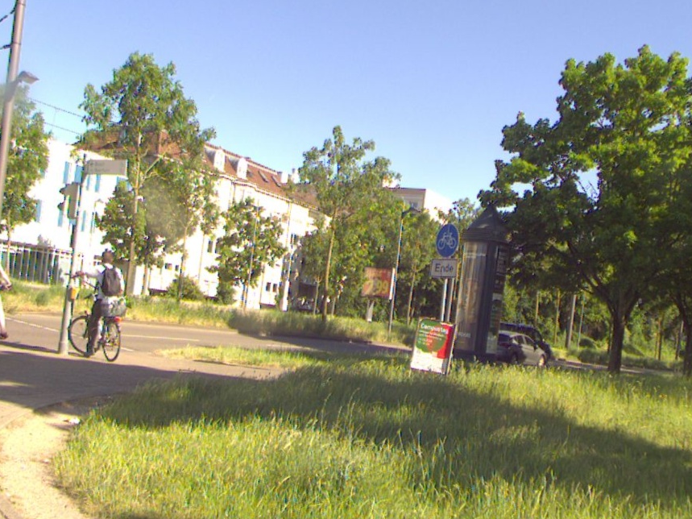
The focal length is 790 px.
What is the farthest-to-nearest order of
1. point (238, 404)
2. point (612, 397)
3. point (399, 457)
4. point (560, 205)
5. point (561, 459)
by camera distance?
point (560, 205)
point (612, 397)
point (238, 404)
point (561, 459)
point (399, 457)

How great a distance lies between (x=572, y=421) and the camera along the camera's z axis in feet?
35.3

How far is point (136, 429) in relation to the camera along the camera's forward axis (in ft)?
24.0

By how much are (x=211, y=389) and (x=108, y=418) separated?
251 centimetres

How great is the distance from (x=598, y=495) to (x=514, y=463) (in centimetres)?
88

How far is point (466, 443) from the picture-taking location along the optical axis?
798 centimetres

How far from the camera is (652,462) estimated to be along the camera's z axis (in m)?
9.26

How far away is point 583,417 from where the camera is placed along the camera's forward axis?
10.9 meters

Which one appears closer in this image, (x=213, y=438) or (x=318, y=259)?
(x=213, y=438)

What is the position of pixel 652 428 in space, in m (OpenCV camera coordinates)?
(4.69, 2.49, 12.00)

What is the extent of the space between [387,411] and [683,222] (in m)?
17.2

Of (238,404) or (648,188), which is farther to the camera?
(648,188)

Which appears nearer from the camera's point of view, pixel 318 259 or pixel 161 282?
pixel 318 259

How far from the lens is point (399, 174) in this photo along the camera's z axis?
34385 mm

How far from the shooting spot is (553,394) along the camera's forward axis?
13370 mm

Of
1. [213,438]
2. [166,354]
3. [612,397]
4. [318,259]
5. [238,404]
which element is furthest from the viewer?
[318,259]

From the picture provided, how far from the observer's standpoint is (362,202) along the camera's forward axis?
108ft

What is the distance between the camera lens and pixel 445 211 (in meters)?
42.1

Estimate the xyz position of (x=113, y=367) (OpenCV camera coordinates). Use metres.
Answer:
(-3.76, 1.69, 12.74)

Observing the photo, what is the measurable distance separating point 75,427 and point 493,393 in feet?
21.3

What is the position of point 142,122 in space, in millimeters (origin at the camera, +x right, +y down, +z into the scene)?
(-6392, -4121, 25450)

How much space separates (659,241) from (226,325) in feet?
50.3

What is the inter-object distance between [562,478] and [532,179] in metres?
20.5
